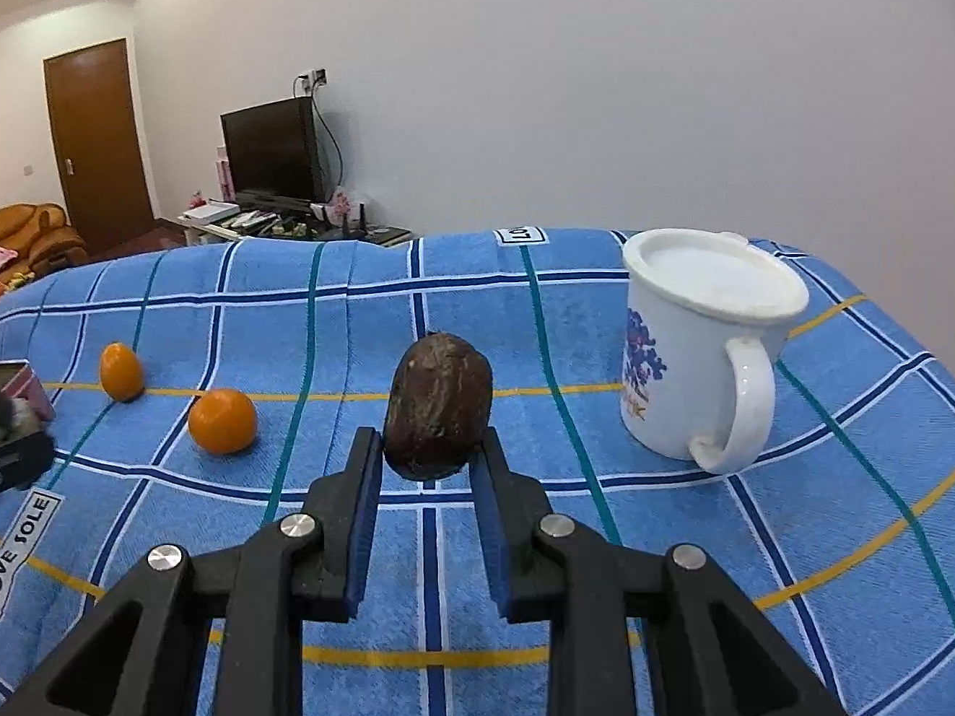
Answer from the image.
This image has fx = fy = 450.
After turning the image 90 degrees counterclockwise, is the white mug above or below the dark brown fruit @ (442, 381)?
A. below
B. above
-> B
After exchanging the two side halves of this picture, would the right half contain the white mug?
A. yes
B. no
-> B
